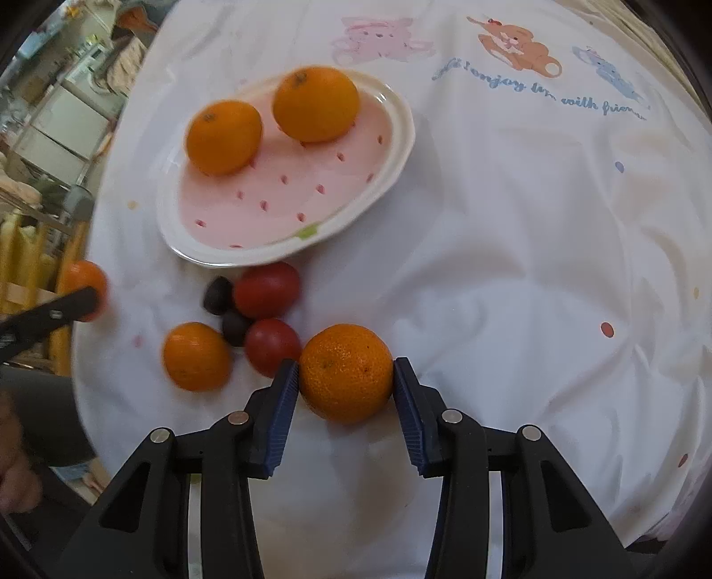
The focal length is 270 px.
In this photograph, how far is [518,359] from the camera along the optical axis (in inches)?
4.46

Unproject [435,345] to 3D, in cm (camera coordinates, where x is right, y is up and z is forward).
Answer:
(4.5, -2.5, 13.0)

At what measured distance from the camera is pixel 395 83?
17.8 centimetres

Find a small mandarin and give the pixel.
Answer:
(196,356)

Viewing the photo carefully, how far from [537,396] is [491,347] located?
1.39 inches

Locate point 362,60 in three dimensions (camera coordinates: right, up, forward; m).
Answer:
(0.017, 0.230, 0.193)

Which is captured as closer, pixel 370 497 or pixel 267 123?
pixel 370 497

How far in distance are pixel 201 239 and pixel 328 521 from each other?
0.186 meters

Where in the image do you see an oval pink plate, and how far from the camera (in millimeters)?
(284, 209), 174 millimeters

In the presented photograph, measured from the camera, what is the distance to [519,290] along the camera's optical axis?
0.128 meters

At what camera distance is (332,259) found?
155 millimetres

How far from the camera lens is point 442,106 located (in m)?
0.154

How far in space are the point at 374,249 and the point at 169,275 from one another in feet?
0.493

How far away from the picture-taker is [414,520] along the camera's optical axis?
98 mm

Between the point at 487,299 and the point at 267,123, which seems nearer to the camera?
the point at 487,299

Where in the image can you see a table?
(511, 276)

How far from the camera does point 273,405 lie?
3.32 inches

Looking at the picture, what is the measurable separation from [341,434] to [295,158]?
185 mm

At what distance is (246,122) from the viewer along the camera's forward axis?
0.522ft
